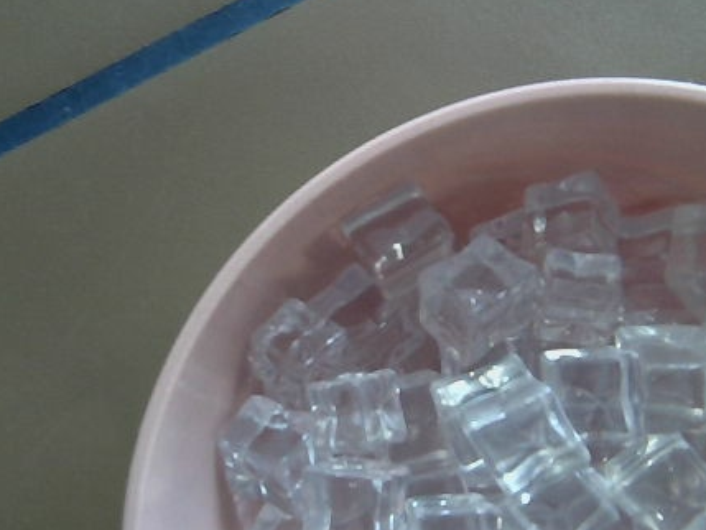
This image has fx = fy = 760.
Input: Which would the camera see as farther away: the spot at pixel <673, 295> or the spot at pixel <30, 23>?
Output: The spot at pixel <30, 23>
Input: Out of the spot at pixel <489, 53> and the spot at pixel <413, 409>, which one is the farther away?
Output: The spot at pixel <489, 53>
Input: From the camera's viewpoint, is the spot at pixel <81, 91> closer in than the spot at pixel <323, 198>? Reply YES or NO.
Output: NO
Input: The spot at pixel <489, 53> and the spot at pixel <147, 437>: distance?
Output: ~16.9 cm
Input: If I drew a straight line from the spot at pixel <323, 198> to the spot at pixel <81, 91>, how long would it be?
Output: ~13.3 cm
Input: Would the spot at pixel <147, 437> be more than 20 cm from the camera in this shot? Reply YES or NO.
Output: NO
